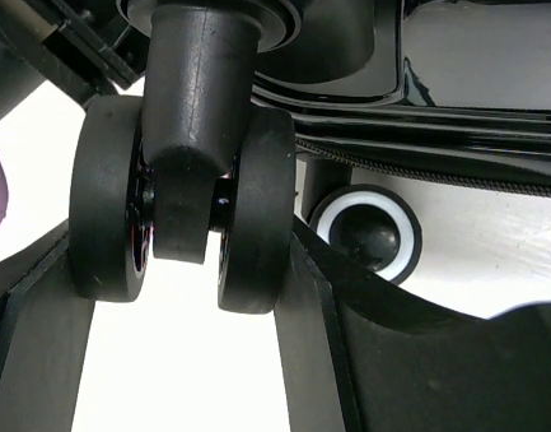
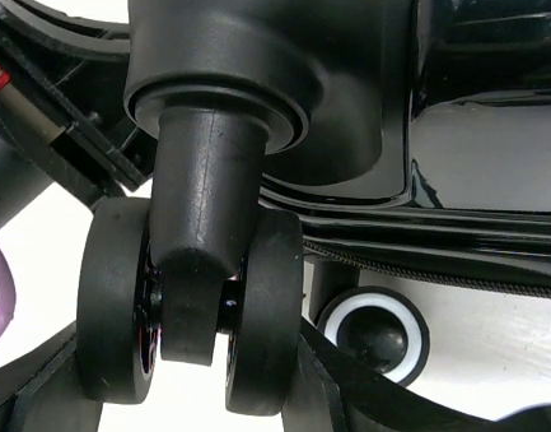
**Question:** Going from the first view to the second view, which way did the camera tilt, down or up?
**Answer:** up

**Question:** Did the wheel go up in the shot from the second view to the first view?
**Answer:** yes

